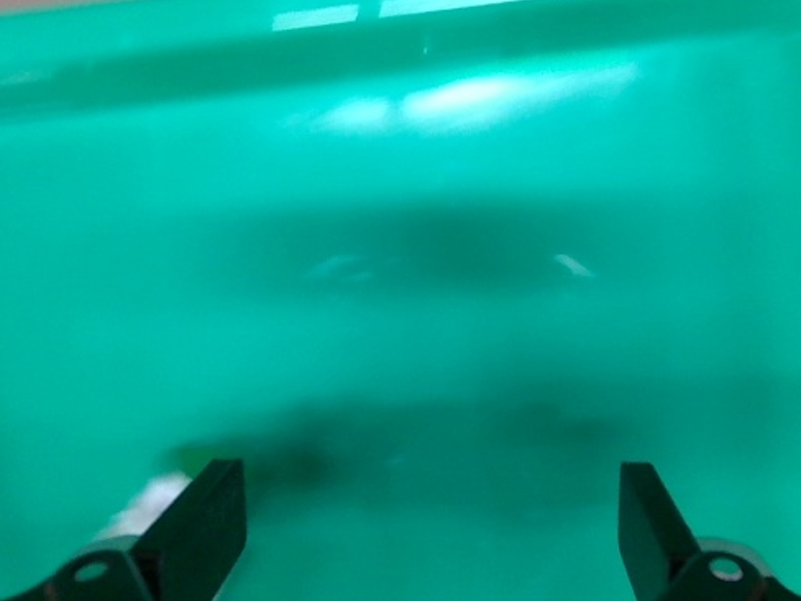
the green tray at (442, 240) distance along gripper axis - 41 mm
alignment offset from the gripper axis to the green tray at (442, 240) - 0 mm right, 57 mm up
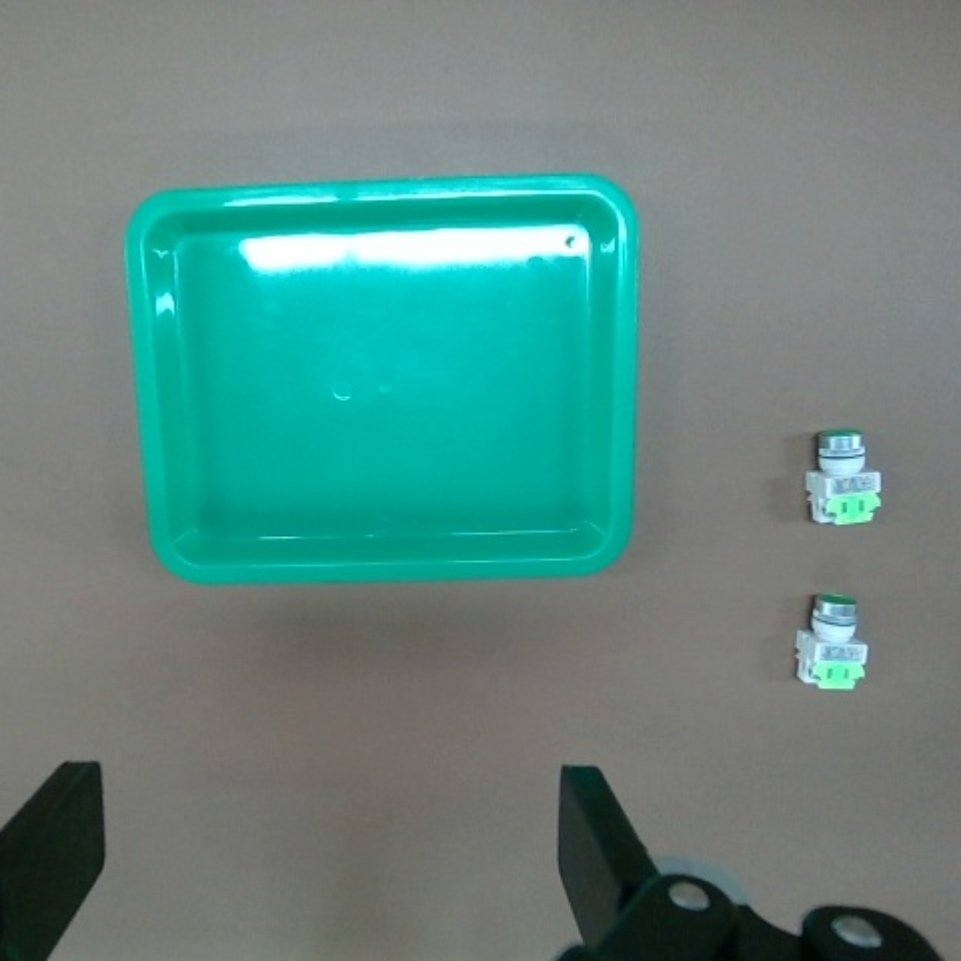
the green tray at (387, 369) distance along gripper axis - 386 mm
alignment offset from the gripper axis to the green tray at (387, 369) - 13 mm right, 112 mm up
